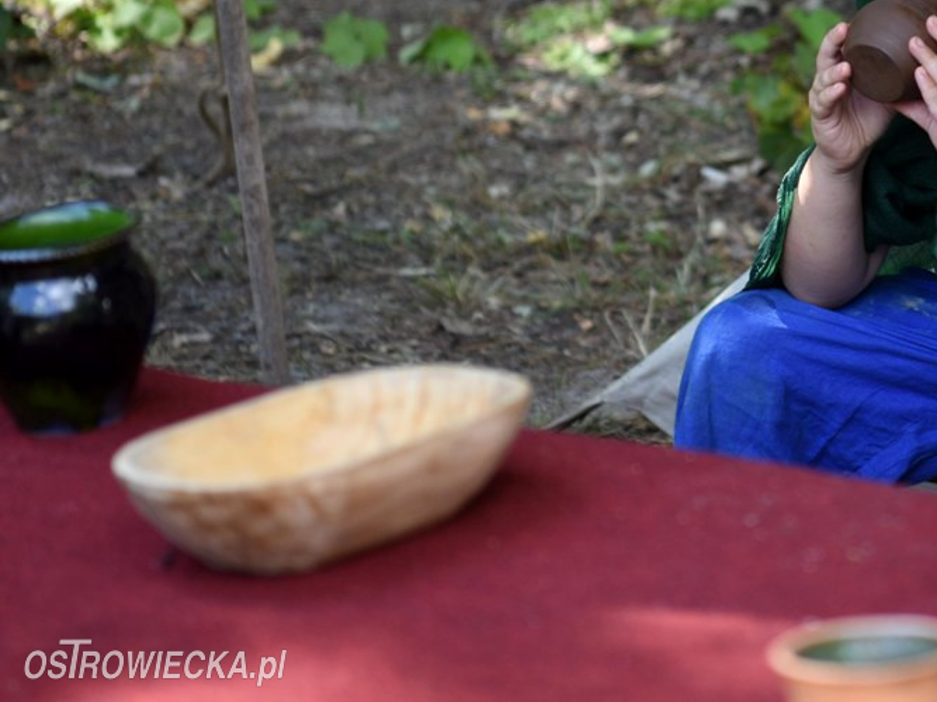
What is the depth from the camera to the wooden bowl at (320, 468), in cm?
251.4
